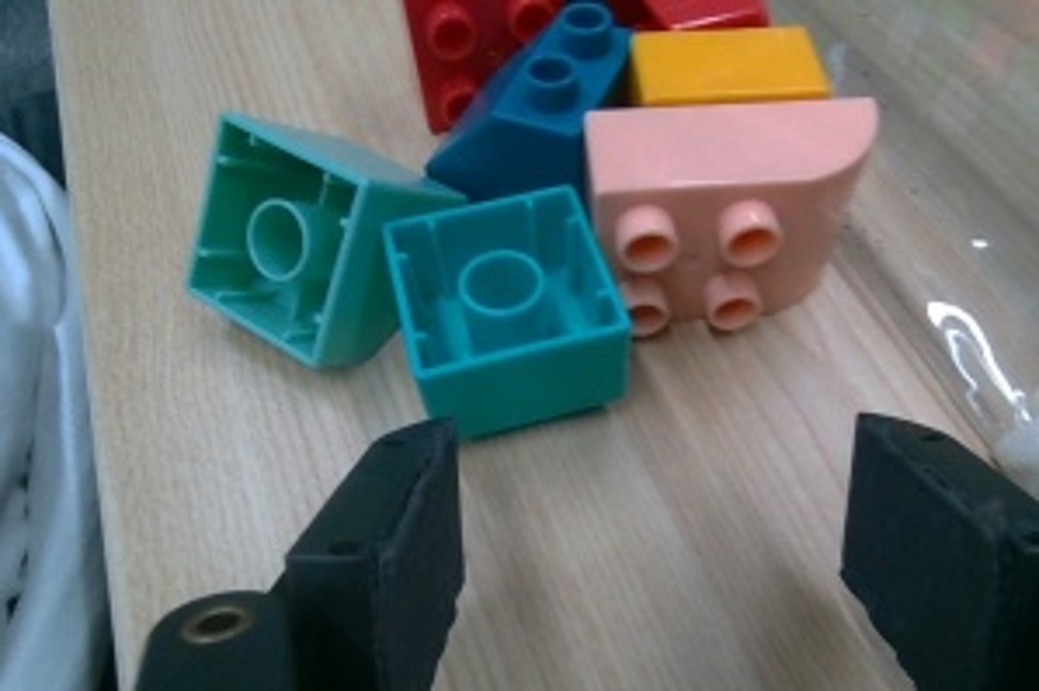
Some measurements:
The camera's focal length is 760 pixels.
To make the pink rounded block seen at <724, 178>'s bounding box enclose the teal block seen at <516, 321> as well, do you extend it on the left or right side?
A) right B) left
B
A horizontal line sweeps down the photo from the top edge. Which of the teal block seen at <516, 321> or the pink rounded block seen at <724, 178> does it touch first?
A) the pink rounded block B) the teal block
A
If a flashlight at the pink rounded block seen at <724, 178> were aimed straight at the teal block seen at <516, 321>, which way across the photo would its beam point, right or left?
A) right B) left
B
